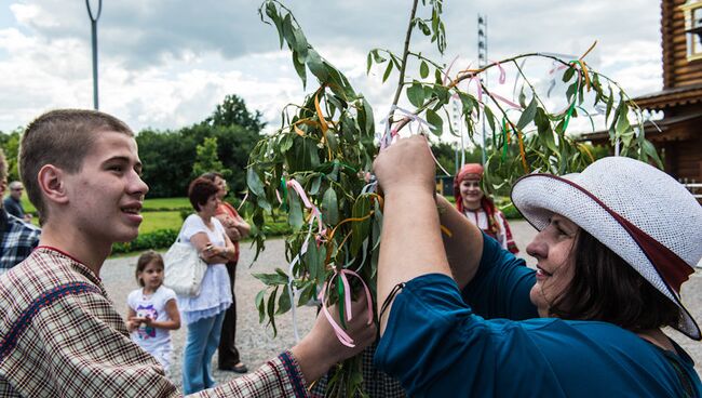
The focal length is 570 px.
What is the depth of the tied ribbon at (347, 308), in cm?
156.7
